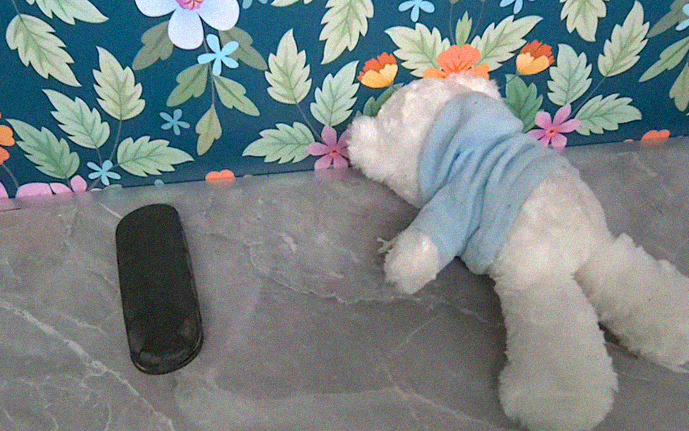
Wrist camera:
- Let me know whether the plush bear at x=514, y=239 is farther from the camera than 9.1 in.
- yes
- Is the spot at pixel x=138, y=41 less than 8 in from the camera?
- no
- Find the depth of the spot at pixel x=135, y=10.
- around 16.7 in
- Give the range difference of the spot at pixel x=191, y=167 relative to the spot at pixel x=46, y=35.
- around 4.2 in
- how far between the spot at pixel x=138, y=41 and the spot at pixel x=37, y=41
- around 3.4 in
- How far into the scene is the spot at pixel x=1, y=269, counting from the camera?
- around 17.9 in
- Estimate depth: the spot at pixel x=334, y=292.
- around 17.5 in
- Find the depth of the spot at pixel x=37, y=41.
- around 16.8 in
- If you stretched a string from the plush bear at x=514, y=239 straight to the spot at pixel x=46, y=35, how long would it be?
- around 16.6 in
